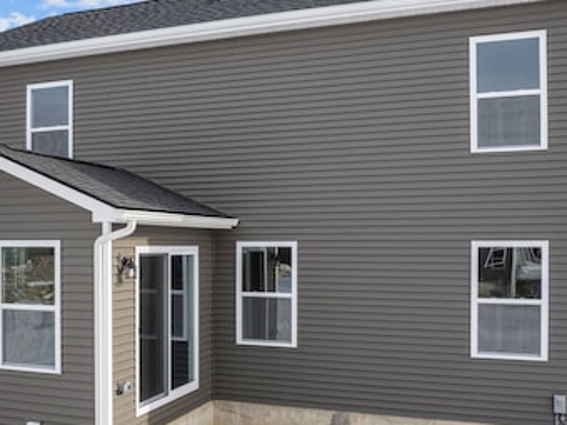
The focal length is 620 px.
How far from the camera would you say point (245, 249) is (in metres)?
8.90

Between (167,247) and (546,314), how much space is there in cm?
463

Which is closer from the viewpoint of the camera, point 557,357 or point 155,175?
point 557,357

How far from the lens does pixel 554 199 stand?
311 inches

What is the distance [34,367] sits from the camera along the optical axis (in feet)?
21.6

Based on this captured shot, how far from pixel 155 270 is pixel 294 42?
3716mm

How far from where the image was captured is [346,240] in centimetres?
850

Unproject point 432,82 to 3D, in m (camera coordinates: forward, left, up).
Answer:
(8.34, -1.87, 1.65)

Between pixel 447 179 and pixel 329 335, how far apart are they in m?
2.55

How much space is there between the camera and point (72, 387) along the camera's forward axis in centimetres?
638

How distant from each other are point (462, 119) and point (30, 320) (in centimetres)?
579

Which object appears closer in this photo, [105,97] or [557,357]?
[557,357]

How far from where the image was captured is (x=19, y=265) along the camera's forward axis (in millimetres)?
6729

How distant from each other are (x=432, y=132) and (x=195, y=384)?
4.54 m

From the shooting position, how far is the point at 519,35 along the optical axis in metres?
8.08

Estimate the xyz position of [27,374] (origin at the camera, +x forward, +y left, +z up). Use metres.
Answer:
(6.58, 2.84, -1.80)

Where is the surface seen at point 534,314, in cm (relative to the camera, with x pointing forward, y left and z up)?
(787, -301, -124)

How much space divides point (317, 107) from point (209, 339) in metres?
3.57

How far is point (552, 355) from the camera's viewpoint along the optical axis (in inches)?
305

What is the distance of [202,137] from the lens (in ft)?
30.1
